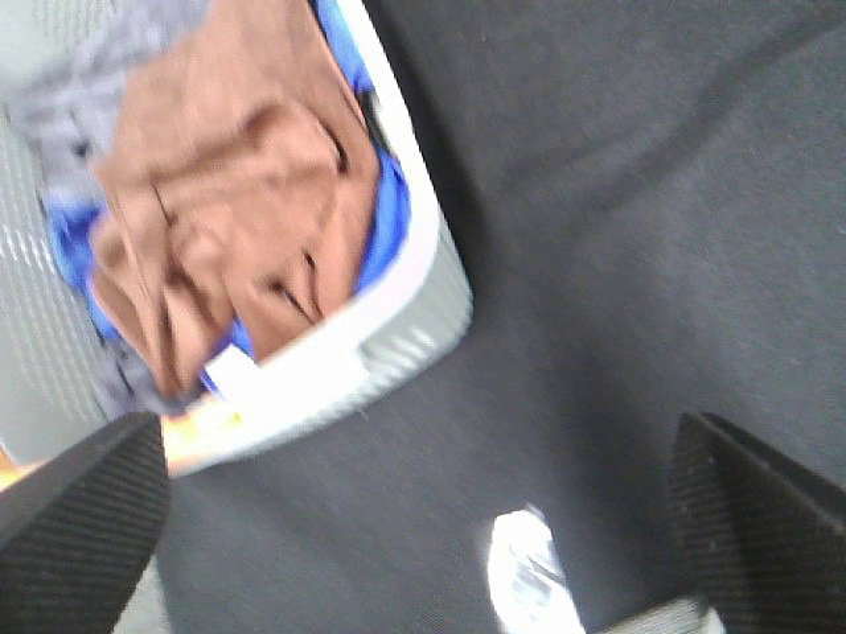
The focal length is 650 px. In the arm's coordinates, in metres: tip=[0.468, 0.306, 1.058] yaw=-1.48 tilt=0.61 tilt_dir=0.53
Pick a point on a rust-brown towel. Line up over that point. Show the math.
Rust-brown towel: pixel (226, 198)
Going straight down, the gripper lands at: (550, 427)
Gap right in the picture ≈ -0.197 m
Gap up in the picture ≈ 0.142 m
Picture right, in the arm's axes = (cos(yaw), sin(yaw)) = (cos(-1.48), sin(-1.48)) = (0.091, -0.996)
Picture up, in the arm's axes = (-sin(yaw), cos(yaw)) = (0.996, 0.091)
Move = gap right · picture right + gap up · picture up = -0.197 · (0.091, -0.996) + 0.142 · (0.996, 0.091) = (0.124, 0.209) m
Target = tip + move = (0.468, 0.306) + (0.124, 0.209) = (0.592, 0.515) m
Distance to move = √(0.124² + 0.209²) = 0.243 m
Lined up already (within 0.02 m)? 0.243 ≥ 0.02, so no
